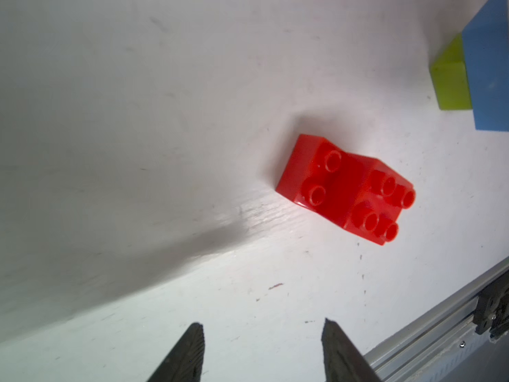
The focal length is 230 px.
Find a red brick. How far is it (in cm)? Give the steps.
Pixel: (342, 189)
Edges: (289, 158), (400, 214)
Apparent size = √((400 − 289)² + (214 − 158)²) = 124 px
Actual size ≈ 6.1 cm
Depth = focal length × actual size ÷ apparent size = 230 × 6.1 ÷ 124 = 11.3 cm
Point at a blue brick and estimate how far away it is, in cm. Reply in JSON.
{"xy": [489, 71], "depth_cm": 12.0}
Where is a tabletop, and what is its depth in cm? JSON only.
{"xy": [118, 143], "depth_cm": 8.8}
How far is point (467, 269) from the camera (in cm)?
25.2
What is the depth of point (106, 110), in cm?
8.4
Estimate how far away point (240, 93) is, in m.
0.100
